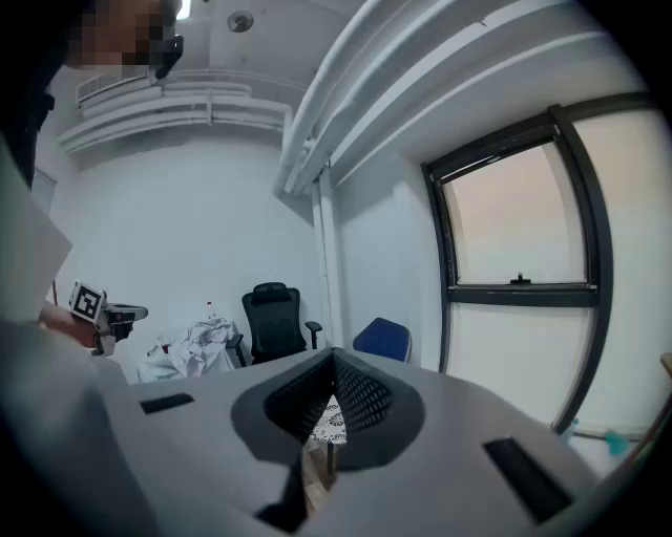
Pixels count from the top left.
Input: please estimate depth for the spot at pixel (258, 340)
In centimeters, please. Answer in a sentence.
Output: Along the camera's viewing axis, the spot at pixel (258, 340) is 116.2 centimetres out.
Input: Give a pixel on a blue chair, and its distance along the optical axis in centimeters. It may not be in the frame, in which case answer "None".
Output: (381, 339), 76.7 centimetres
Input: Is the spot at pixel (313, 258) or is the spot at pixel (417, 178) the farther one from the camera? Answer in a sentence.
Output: In this photo, of the spot at pixel (313, 258) and the spot at pixel (417, 178), the more distant one is the spot at pixel (313, 258).
